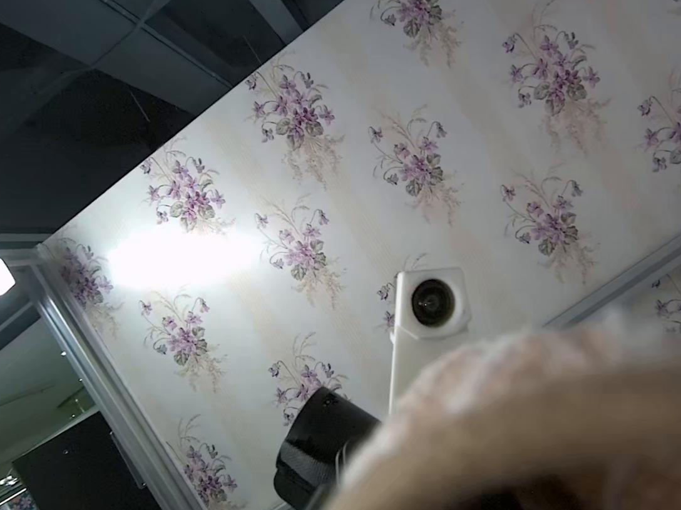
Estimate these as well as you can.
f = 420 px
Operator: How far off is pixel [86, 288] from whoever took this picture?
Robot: ~73.3 cm
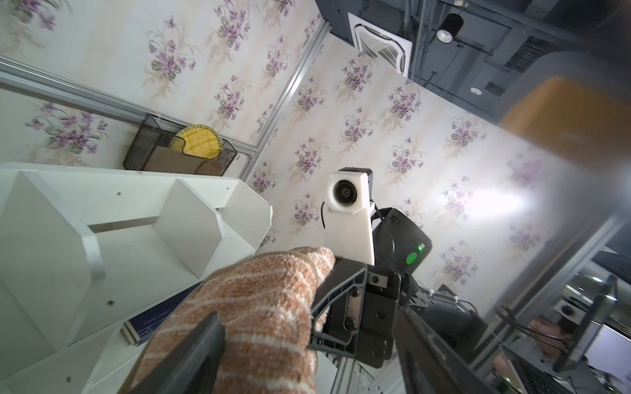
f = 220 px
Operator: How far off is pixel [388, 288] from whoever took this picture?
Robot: ~18.6 cm
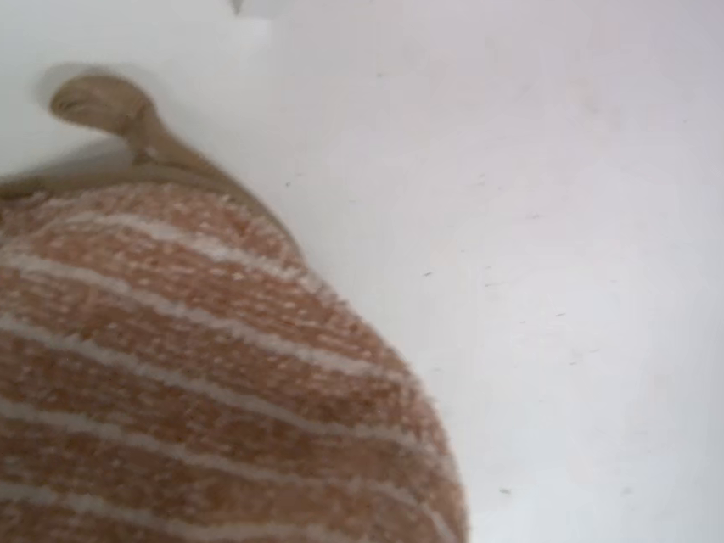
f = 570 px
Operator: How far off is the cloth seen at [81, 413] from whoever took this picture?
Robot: ~11.1 cm
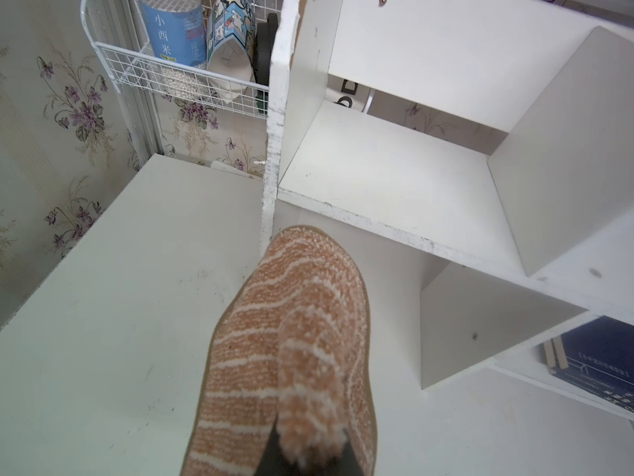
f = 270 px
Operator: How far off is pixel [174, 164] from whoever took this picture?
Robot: ~54.1 cm
